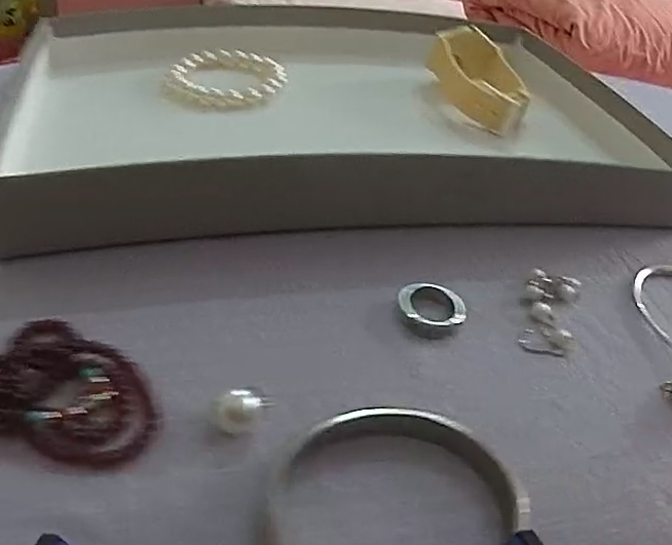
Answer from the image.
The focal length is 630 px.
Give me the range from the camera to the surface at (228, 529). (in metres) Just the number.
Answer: 0.143
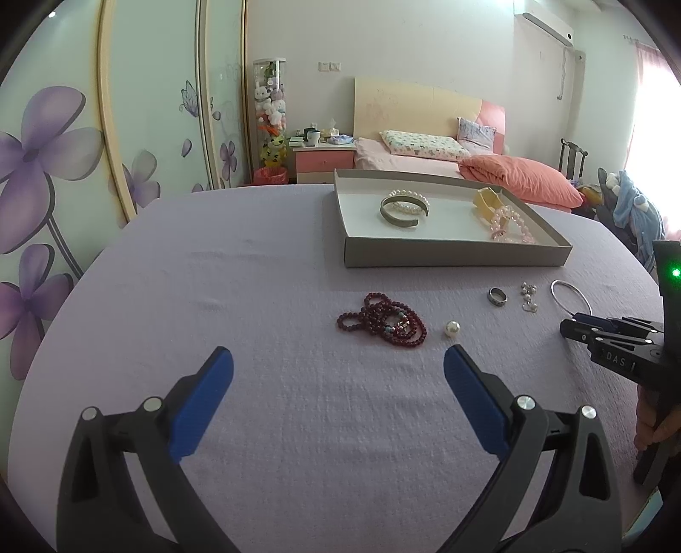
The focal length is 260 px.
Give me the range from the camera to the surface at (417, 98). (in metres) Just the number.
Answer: 1.753
